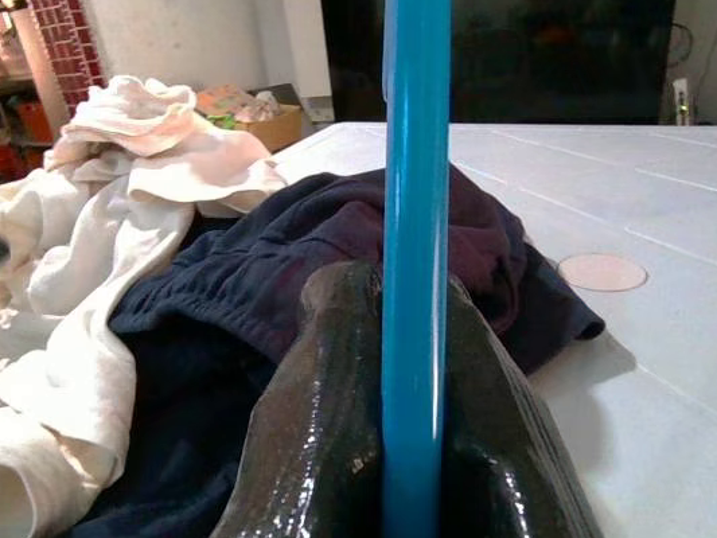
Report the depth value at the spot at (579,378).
About 22.1 centimeters.
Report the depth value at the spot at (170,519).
About 15.0 centimeters.
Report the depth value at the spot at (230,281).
About 18.6 centimeters.
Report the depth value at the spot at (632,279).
About 29.2 centimeters.
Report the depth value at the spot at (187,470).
About 17.0 centimeters.
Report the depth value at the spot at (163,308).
About 19.5 centimeters.
